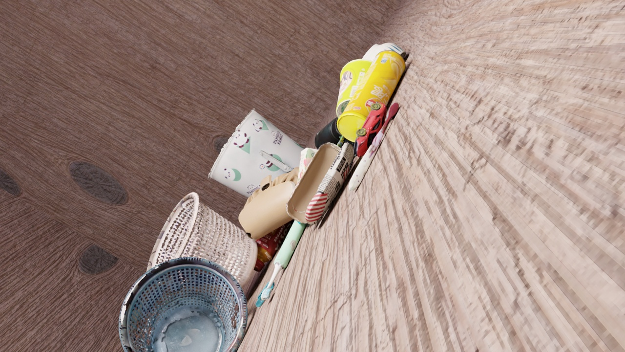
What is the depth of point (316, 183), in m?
0.753
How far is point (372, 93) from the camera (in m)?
0.849
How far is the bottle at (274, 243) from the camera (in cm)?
112.2
